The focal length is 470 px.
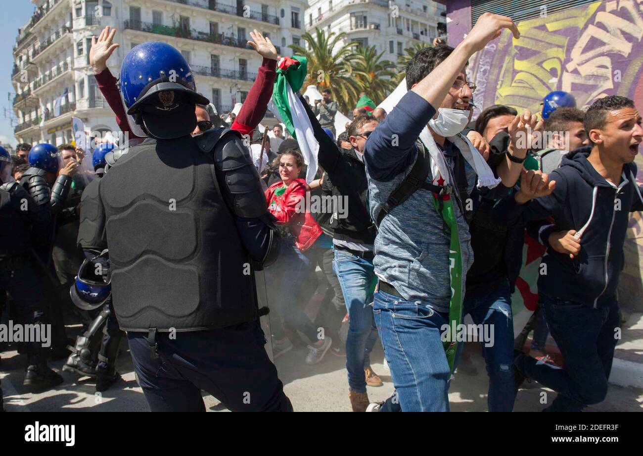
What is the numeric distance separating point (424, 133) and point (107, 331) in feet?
10.7

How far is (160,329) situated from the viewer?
1.92 metres

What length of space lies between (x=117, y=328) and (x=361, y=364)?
210cm

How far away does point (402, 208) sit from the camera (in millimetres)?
2217

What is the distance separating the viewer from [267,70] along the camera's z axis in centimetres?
270

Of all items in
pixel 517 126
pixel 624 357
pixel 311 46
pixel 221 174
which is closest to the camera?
pixel 221 174

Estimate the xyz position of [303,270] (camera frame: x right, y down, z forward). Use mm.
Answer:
(-182, 430, 4766)

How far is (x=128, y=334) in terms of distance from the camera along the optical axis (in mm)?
2098

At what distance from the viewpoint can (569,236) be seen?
9.00ft

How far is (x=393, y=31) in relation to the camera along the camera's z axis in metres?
59.2

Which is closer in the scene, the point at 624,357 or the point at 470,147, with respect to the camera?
the point at 470,147

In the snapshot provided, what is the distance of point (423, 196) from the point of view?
7.22 feet

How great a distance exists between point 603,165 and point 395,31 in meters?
61.9

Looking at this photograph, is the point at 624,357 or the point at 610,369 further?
the point at 624,357

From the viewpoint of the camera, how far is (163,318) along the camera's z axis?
1.92 meters

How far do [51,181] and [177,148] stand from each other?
154 inches

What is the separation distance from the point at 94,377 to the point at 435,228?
11.8 ft

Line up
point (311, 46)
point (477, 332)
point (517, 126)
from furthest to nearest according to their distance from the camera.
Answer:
point (311, 46) > point (477, 332) > point (517, 126)

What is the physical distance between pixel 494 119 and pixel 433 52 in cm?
122

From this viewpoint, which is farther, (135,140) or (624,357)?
(624,357)

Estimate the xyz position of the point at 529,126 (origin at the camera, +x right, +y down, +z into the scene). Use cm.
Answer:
(104, -51, 235)

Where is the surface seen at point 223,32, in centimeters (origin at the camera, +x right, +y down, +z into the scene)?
(-910, -1810, 4372)

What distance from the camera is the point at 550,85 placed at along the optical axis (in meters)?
6.18
